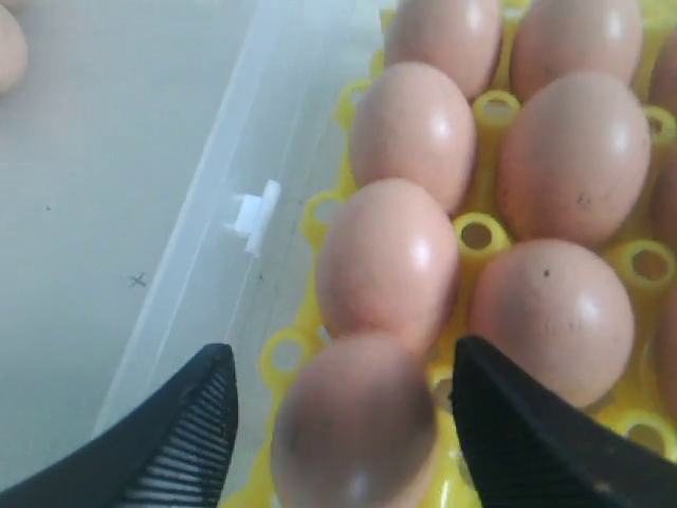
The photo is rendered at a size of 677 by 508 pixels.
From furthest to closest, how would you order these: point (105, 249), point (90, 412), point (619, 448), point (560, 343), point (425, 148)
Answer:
point (105, 249), point (90, 412), point (425, 148), point (560, 343), point (619, 448)

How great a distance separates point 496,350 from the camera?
0.350 feet

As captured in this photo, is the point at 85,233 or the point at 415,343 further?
the point at 85,233

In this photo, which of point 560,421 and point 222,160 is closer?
point 560,421

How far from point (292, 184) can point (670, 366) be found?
156 mm

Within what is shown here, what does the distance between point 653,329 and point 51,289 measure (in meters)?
0.226

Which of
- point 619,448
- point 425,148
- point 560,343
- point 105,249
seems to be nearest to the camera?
point 619,448

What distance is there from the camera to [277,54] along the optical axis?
0.888ft

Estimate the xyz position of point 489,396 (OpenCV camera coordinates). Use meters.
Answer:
(0.028, 0.030, 0.095)

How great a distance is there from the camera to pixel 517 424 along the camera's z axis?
0.083 metres

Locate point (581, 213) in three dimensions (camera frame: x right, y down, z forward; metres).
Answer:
(0.069, -0.006, 0.148)

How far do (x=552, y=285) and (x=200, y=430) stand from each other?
0.285ft

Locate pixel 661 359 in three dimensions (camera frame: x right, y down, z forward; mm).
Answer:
(85, 33, 138)

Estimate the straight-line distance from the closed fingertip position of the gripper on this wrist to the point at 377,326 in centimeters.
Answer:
2.4

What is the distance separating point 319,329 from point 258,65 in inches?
6.48

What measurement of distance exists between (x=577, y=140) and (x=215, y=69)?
192 millimetres

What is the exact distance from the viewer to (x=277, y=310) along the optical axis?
0.688 ft

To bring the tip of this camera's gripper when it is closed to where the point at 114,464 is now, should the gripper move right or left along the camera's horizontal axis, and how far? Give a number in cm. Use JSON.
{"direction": "left", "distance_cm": 3.2}

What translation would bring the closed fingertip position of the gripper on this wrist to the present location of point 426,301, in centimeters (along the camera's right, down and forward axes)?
(2.3, -1.5, 2.2)

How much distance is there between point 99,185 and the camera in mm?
249

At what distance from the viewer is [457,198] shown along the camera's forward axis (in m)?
0.164

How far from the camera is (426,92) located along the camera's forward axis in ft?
0.512

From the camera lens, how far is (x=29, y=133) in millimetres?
269

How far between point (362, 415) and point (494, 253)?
68mm

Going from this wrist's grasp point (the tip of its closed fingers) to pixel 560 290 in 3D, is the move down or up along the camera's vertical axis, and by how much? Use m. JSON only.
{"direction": "up", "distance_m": 0.020}

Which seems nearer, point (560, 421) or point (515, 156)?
point (560, 421)

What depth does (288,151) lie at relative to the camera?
0.243 metres
